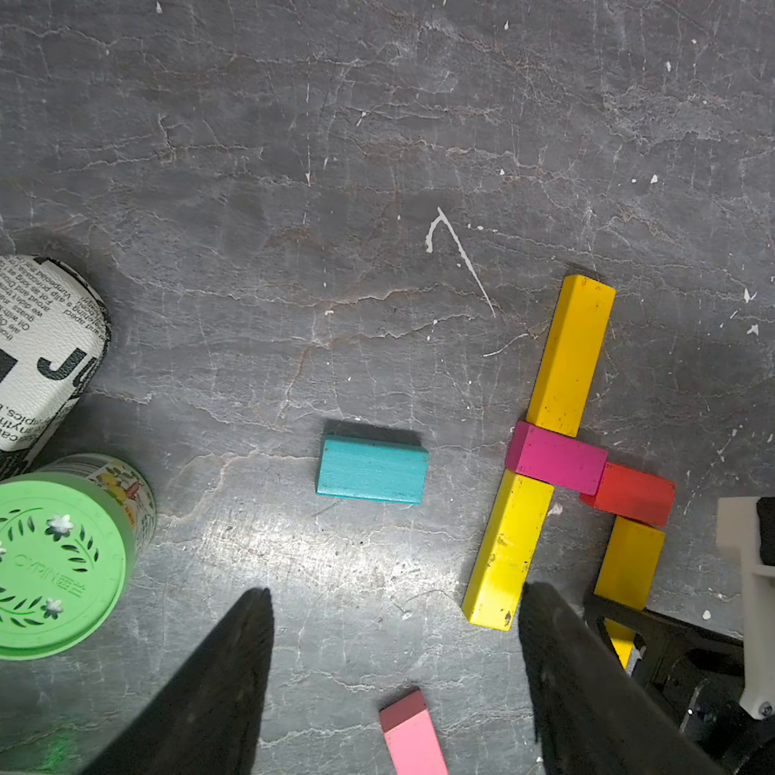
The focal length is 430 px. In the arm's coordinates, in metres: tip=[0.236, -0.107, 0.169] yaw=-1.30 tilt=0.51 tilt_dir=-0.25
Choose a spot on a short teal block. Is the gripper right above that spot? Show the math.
Short teal block: at (367, 469)
Spot straight below the gripper: (326, 462)
Gap right in the picture ≈ 0.021 m
Gap up in the picture ≈ -0.005 m
Picture right, in the arm's axes = (cos(yaw), sin(yaw)) = (cos(-1.30), sin(-1.30)) = (0.267, -0.964)
Picture up, in the arm's axes = (-sin(yaw), cos(yaw)) = (0.964, 0.267)
Move = gap right × picture right + gap up × picture up = 0.021 × (0.267, -0.964) + (-0.005) × (0.964, 0.267) = (0.001, -0.022) m
New position = tip + move = (0.236, -0.107) + (0.001, -0.022) = (0.237, -0.129) m
Distance to move = √(0.001² + (-0.022)²) = 0.022 m
Lined up (within 0.02 m)? 0.022 ≥ 0.02, so no
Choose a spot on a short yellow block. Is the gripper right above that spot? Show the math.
Short yellow block: at (522, 504)
Spot straight below the gripper: (326, 462)
Gap right in the picture ≈ 0.118 m
Gap up in the picture ≈ -0.032 m
Picture right, in the arm's axes = (cos(yaw), sin(yaw)) = (cos(-1.30), sin(-1.30)) = (0.267, -0.964)
Picture up, in the arm's axes = (-sin(yaw), cos(yaw)) = (0.964, 0.267)
Move = gap right × picture right + gap up × picture up = 0.118 × (0.267, -0.964) + (-0.032) × (0.964, 0.267) = (0.001, -0.122) m
New position = tip + move = (0.236, -0.107) + (0.001, -0.122) = (0.237, -0.229) m
Distance to move = √(0.001² + (-0.122)²) = 0.122 m
Lined up (within 0.02 m)? 0.122 ≥ 0.02, so no
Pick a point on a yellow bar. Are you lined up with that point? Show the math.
Yellow bar: at (633, 550)
Spot straight below the gripper: (326, 462)
Gap right in the picture ≈ 0.200 m
Gap up in the picture ≈ -0.067 m
Picture right, in the arm's axes = (cos(yaw), sin(yaw)) = (cos(-1.30), sin(-1.30)) = (0.267, -0.964)
Picture up, in the arm's axes = (-sin(yaw), cos(yaw)) = (0.964, 0.267)
Move = gap right × picture right + gap up × picture up = 0.200 × (0.267, -0.964) + (-0.067) × (0.964, 0.267) = (-0.011, -0.211) m
New position = tip + move = (0.236, -0.107) + (-0.011, -0.211) = (0.225, -0.318) m
Distance to move = √((-0.011)² + (-0.211)²) = 0.211 m
Lined up (within 0.02 m)? 0.211 ≥ 0.02, so no
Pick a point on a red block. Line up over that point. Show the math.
Red block: at (633, 493)
Spot straight below the gripper: (326, 462)
Gap right in the picture ≈ 0.199 m
Gap up in the picture ≈ -0.031 m
Picture right, in the arm's axes = (cos(yaw), sin(yaw)) = (cos(-1.30), sin(-1.30)) = (0.267, -0.964)
Picture up, in the arm's axes = (-sin(yaw), cos(yaw)) = (0.964, 0.267)
Move = gap right × picture right + gap up × picture up = 0.199 × (0.267, -0.964) + (-0.031) × (0.964, 0.267) = (0.023, -0.200) m
New position = tip + move = (0.236, -0.107) + (0.023, -0.200) = (0.259, -0.307) m
Distance to move = √(0.023² + (-0.200)²) = 0.201 m
Lined up before the move (within 0.02 m)? 0.201 ≥ 0.02, so no
